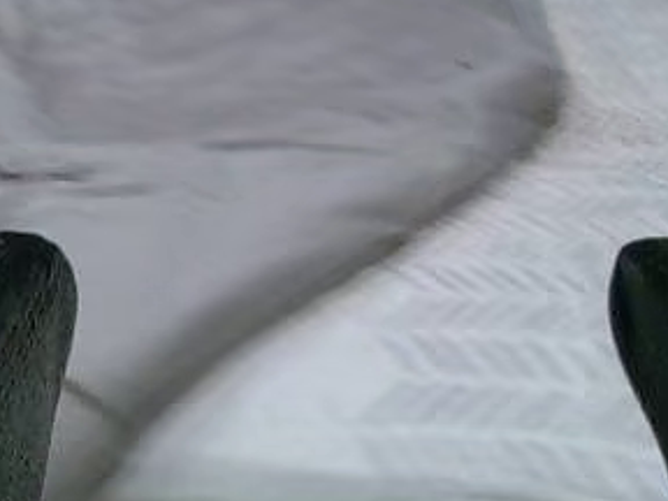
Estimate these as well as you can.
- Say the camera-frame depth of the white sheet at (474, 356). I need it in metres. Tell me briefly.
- It's about 0.539 meters away.
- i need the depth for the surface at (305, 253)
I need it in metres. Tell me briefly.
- Estimated at 0.566 meters.
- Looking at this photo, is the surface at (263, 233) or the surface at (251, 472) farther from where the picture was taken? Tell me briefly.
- The surface at (263, 233) is farther.
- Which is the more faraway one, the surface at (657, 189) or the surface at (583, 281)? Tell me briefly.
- My answer is the surface at (657, 189).
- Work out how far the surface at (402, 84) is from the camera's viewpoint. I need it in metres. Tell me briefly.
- 0.808 meters or so.
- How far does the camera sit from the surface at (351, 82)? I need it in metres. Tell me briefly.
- 0.819 meters or so.
